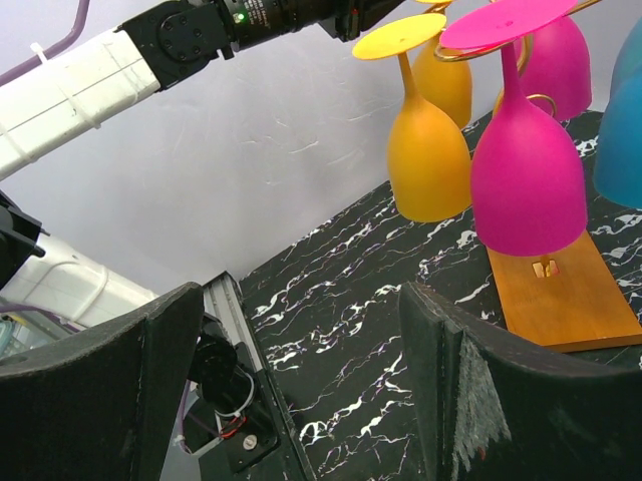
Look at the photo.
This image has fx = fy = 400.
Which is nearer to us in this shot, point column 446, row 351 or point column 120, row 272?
point column 446, row 351

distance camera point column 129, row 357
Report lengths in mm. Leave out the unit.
89

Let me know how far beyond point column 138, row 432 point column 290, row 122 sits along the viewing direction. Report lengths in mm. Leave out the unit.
622

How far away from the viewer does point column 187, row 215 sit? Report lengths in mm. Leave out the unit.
723

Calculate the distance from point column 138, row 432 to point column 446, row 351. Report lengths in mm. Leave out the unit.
76

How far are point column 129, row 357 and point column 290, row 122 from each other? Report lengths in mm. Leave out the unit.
673

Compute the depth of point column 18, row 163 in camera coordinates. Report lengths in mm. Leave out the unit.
318

